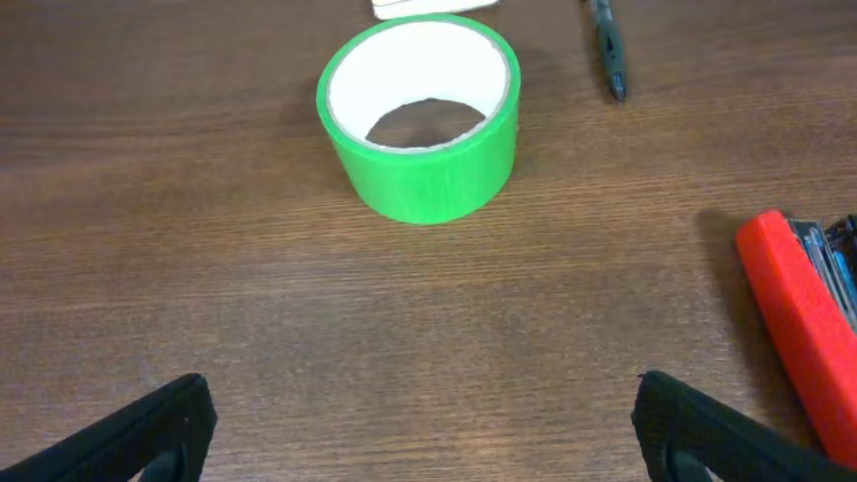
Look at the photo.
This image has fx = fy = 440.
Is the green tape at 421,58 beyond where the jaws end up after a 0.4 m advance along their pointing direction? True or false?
False.
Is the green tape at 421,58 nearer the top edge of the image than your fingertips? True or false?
True.
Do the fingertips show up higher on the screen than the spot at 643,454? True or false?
True.
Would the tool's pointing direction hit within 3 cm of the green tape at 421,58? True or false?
False.
